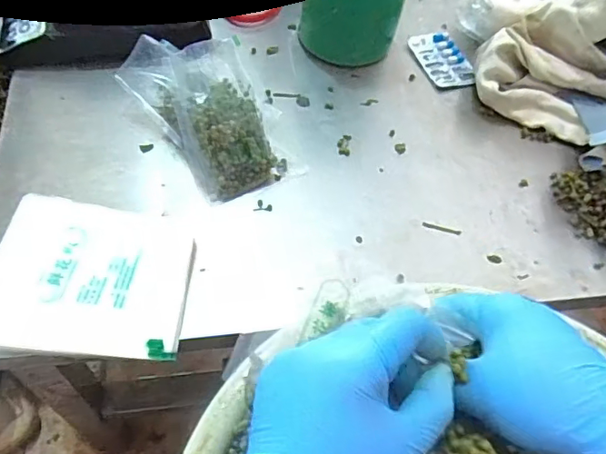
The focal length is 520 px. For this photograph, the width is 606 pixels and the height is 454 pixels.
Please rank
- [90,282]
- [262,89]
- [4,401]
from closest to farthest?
[90,282], [262,89], [4,401]

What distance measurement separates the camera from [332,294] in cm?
40.1

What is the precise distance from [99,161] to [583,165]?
0.45 meters

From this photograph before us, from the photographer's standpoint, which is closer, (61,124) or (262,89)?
(61,124)

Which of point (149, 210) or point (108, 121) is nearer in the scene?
point (149, 210)

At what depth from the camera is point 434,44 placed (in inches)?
23.70

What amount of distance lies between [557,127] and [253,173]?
0.31 metres

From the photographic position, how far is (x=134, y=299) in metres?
0.37

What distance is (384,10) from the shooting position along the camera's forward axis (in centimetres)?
54.6

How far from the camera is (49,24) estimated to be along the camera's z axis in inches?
19.75

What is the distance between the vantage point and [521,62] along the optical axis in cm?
53.7

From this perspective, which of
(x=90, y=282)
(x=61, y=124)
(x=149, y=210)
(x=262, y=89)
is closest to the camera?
(x=90, y=282)

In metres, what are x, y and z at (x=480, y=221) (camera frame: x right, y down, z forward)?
(0.154, -0.005, 0.465)

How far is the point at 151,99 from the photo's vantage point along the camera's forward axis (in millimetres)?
469

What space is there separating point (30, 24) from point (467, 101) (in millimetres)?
457

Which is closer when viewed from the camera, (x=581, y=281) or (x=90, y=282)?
(x=90, y=282)

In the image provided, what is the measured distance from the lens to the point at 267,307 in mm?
394

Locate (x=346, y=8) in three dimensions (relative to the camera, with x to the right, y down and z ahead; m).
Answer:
(0.043, -0.221, 0.528)

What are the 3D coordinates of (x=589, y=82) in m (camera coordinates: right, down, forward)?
(0.275, -0.140, 0.521)

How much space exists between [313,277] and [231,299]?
2.67 inches

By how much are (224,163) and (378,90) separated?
0.21 meters

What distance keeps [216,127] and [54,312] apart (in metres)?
0.19

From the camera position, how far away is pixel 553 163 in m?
0.52
